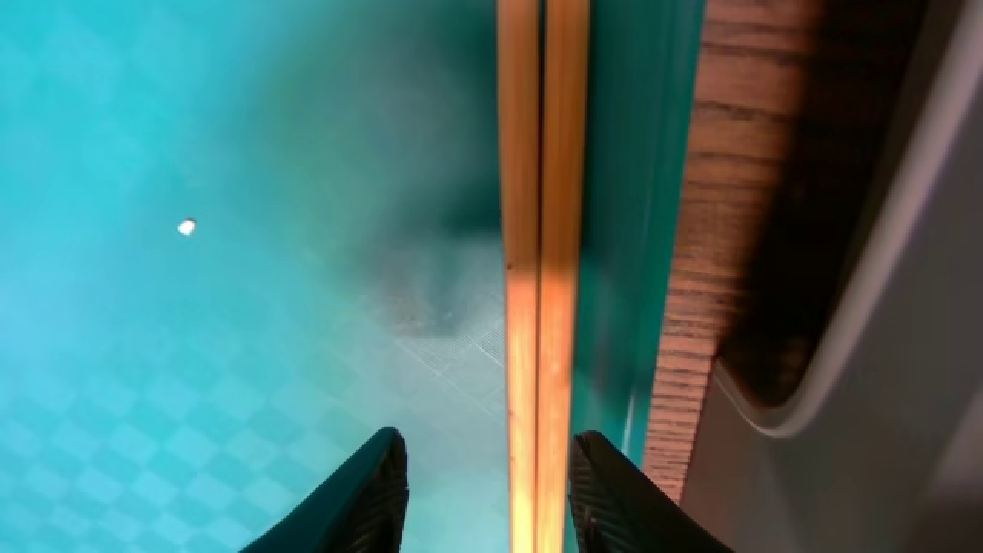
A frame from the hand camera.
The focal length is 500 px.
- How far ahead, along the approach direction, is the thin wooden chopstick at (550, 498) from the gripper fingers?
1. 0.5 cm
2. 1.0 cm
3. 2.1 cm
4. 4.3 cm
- 3
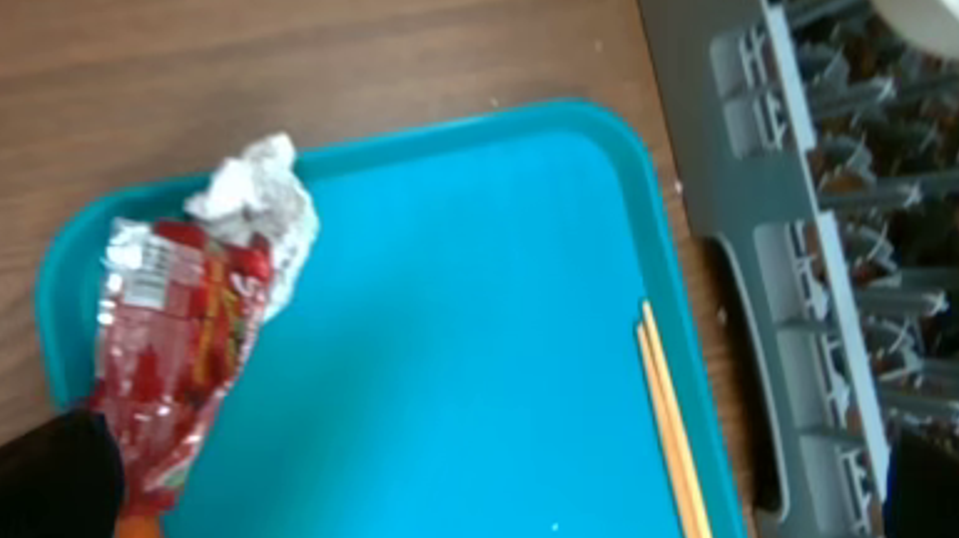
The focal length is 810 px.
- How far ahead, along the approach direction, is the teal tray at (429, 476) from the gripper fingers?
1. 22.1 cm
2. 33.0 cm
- 1
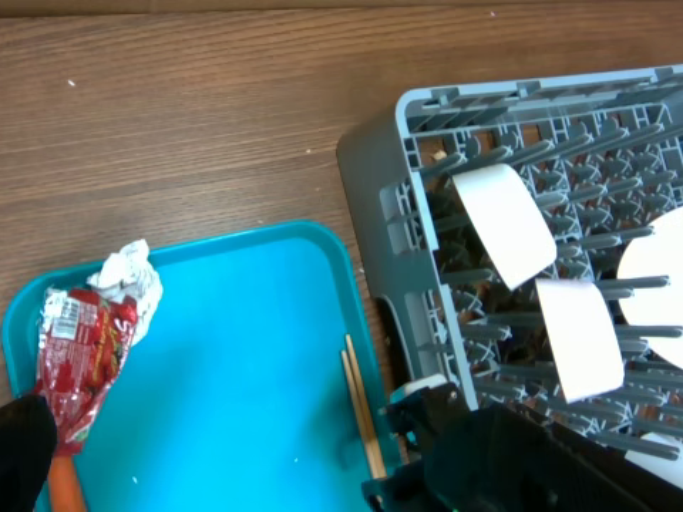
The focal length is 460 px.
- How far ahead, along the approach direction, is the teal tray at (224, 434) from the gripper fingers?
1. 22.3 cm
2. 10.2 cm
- 1
